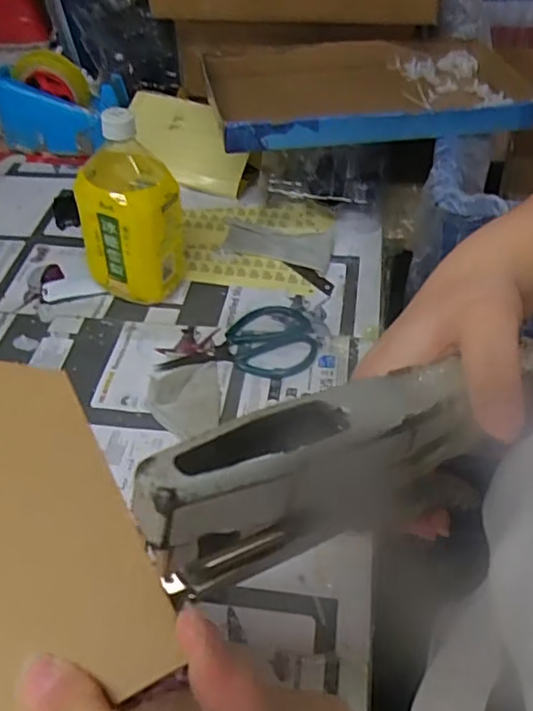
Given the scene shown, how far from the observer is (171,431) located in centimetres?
54.5

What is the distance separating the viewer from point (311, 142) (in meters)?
0.659

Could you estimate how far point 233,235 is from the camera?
2.451ft

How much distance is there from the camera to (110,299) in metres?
0.674

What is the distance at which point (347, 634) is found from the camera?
1.389 ft

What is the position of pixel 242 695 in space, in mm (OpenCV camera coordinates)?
(-6, 91, 160)

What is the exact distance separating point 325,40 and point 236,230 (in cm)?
27.6

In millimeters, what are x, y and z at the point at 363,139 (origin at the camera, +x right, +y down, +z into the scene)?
(107, -240, 664)

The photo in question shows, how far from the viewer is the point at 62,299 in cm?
68.5

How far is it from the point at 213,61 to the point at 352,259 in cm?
29.9

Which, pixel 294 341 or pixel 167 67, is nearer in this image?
pixel 294 341

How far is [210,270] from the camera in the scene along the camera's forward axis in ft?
2.321

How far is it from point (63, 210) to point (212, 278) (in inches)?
10.38

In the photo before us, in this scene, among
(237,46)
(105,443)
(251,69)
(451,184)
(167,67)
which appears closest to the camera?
(105,443)

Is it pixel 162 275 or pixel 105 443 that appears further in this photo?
pixel 162 275

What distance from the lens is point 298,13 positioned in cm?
74.9

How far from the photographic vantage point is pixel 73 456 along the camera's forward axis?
8.27 inches

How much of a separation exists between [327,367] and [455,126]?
327mm

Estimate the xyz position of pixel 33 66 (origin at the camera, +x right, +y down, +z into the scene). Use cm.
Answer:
(-33.3, -41.4, 85.2)

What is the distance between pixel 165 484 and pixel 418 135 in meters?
0.627

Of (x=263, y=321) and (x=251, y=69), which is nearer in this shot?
(x=263, y=321)

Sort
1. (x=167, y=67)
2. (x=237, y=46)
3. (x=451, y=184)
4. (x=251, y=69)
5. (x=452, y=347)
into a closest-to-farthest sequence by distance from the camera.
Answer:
(x=452, y=347)
(x=451, y=184)
(x=251, y=69)
(x=237, y=46)
(x=167, y=67)

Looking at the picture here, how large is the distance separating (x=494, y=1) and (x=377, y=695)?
47.05 inches
